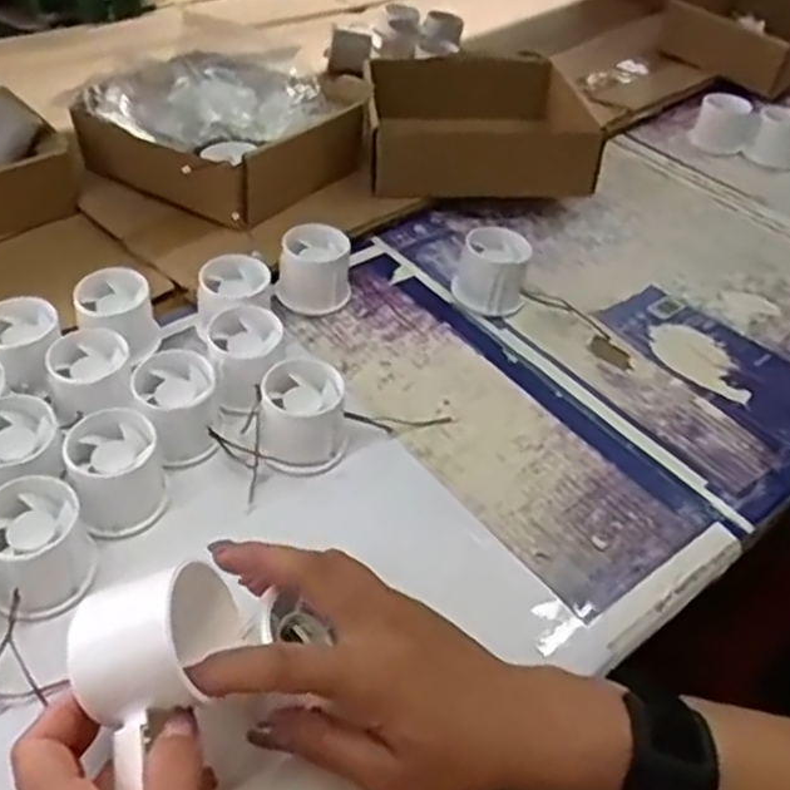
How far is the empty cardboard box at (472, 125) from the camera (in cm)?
82.7
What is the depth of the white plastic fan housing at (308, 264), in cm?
65.1
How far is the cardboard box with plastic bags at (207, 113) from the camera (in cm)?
78.5
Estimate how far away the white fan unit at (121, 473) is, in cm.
48.3
